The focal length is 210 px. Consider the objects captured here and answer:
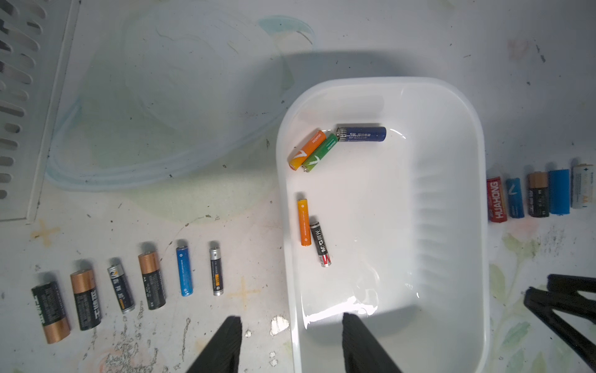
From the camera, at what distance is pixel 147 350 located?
20.3cm

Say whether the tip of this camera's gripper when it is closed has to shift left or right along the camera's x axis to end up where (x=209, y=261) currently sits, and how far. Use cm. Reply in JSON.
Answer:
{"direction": "left", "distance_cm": 8.2}

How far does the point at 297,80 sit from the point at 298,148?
62 mm

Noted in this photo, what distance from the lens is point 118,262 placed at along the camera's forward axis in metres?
0.196

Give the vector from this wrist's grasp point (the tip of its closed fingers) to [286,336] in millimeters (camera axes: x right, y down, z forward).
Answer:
(-7, 87, 122)

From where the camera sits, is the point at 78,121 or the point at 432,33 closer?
the point at 78,121

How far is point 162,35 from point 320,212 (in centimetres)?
21.3

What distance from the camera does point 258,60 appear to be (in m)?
0.201

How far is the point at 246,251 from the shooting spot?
8.21 inches

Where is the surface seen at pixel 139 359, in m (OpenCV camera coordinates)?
(-0.149, 0.150, 0.202)

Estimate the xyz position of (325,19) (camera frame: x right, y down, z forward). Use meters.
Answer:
(0.032, -0.163, 0.206)

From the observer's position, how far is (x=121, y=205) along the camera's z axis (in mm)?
194

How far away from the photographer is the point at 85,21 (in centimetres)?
18.4

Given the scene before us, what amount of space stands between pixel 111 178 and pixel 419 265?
0.318 metres

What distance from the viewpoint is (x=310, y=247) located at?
211 millimetres

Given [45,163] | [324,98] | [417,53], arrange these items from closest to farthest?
[324,98] → [45,163] → [417,53]

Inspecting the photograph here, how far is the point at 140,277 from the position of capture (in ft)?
0.652

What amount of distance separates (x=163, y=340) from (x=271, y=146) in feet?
0.678

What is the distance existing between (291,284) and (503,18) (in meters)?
0.345

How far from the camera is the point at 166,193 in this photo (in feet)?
0.648

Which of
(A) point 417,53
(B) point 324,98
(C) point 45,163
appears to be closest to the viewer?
(B) point 324,98

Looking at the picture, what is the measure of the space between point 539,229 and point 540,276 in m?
0.055

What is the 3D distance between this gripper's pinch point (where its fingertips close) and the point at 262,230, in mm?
119

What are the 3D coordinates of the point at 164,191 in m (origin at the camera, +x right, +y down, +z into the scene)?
(-0.122, -0.004, 0.197)

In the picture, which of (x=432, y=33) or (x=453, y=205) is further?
(x=432, y=33)

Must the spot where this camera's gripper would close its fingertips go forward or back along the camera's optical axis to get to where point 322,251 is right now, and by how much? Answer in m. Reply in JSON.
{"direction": "forward", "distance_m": 0.110}

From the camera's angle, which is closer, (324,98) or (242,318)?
(324,98)
